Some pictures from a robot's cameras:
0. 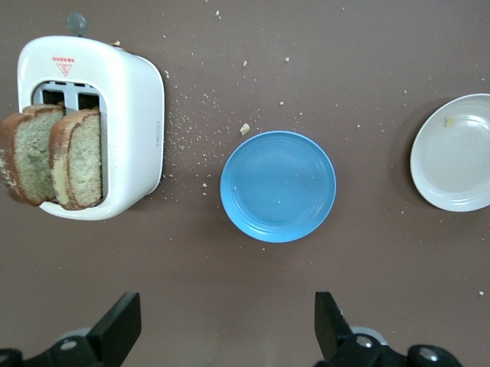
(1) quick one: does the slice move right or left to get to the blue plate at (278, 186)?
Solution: right
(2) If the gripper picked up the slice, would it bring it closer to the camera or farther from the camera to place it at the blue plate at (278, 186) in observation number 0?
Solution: farther
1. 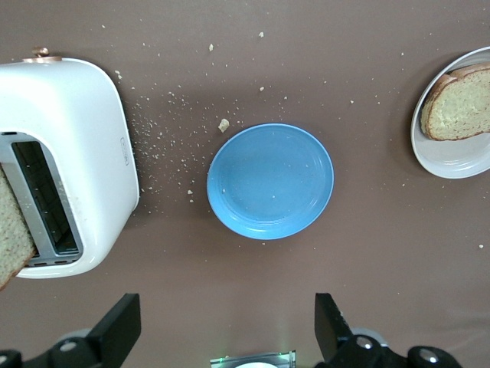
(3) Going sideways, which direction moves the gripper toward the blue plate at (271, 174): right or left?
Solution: right
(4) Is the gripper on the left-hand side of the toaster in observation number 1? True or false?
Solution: false
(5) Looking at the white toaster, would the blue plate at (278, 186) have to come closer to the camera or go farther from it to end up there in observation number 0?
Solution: closer
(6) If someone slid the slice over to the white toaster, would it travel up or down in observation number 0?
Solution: up
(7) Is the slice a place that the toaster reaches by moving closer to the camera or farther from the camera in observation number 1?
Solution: farther
